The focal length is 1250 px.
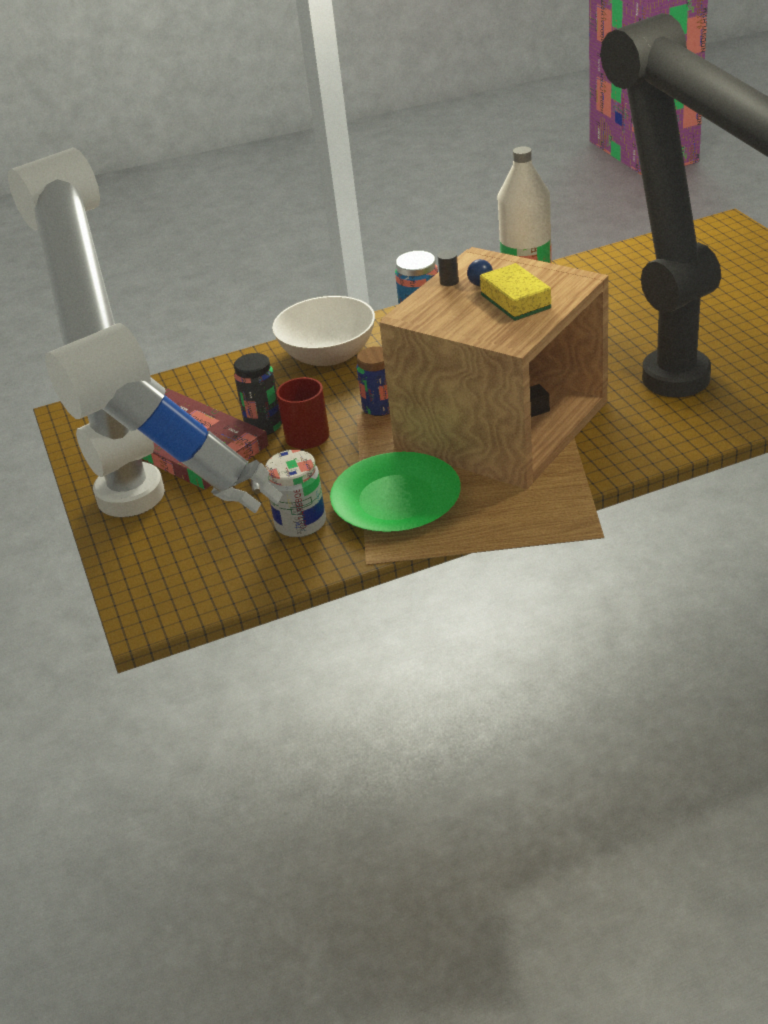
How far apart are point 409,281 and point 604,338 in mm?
407

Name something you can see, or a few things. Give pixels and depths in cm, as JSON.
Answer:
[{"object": "plate", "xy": [395, 491], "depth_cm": 187.3}, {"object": "bowl", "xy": [324, 329], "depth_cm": 225.8}]

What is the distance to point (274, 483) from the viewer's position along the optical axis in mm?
1765

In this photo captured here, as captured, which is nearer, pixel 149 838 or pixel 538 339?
pixel 538 339

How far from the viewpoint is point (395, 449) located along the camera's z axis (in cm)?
196.5

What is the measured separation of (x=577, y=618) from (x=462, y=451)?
827mm

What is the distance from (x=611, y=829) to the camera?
2175mm

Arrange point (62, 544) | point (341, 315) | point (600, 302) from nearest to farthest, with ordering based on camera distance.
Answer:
point (600, 302) < point (341, 315) < point (62, 544)

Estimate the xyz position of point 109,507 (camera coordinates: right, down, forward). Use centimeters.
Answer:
(-41.4, -0.7, 189.1)

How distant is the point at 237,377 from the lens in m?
1.980

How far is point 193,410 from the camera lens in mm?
2064

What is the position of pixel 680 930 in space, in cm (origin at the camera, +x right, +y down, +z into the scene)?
(47.5, 67.0, 200.8)

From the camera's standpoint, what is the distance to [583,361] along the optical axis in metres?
1.969

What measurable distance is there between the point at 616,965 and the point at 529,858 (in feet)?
0.792

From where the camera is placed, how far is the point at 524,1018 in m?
1.918

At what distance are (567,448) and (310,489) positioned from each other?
1.370 feet

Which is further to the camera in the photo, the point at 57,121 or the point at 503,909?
the point at 57,121

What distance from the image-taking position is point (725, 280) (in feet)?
7.484
